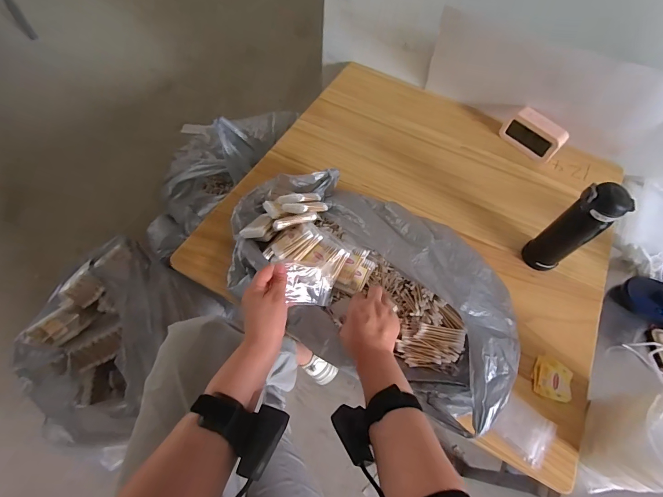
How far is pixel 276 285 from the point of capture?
0.457 m

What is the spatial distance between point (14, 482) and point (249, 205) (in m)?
1.271

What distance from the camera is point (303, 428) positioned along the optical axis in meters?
1.013

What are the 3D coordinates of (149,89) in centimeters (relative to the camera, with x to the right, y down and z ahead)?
(-91.9, -80.2, 172.5)

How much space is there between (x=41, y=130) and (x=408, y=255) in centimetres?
206.1

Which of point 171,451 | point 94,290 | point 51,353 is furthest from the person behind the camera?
point 94,290

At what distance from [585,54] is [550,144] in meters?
0.195

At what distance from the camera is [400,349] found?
22.13 inches

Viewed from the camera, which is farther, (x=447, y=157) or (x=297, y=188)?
(x=447, y=157)

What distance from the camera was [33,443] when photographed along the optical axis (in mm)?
1127

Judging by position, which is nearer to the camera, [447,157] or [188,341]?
[188,341]

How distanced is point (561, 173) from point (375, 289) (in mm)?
630

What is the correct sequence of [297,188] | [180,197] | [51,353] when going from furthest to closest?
[180,197] > [51,353] > [297,188]

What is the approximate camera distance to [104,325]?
38.35 inches

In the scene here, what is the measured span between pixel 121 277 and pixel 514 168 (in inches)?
40.31

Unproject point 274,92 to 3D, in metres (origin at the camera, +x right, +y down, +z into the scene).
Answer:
(-0.282, -0.772, 1.692)

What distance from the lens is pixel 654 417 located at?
1.369 ft

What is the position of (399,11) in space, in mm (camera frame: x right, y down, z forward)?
(170, -592, 854)

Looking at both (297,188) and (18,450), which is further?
(18,450)

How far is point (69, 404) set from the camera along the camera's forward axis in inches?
27.74

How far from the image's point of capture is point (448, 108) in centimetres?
94.0

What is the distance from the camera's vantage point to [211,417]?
36.1cm

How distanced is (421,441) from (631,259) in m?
0.704
